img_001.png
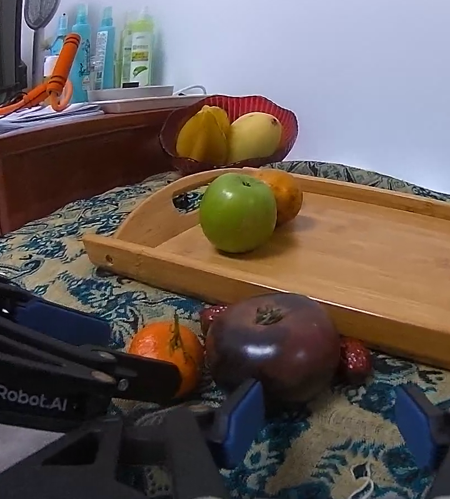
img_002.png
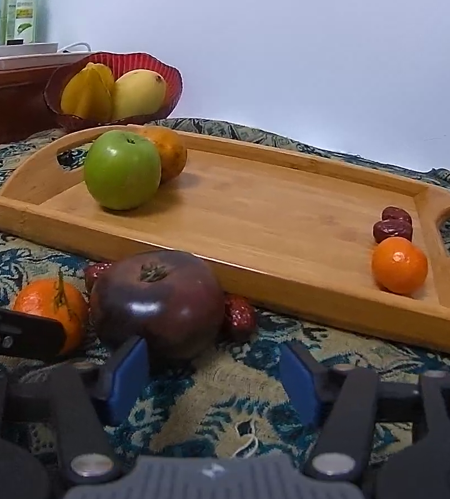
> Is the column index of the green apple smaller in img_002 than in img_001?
yes
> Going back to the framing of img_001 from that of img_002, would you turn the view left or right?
left
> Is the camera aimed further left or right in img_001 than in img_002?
left
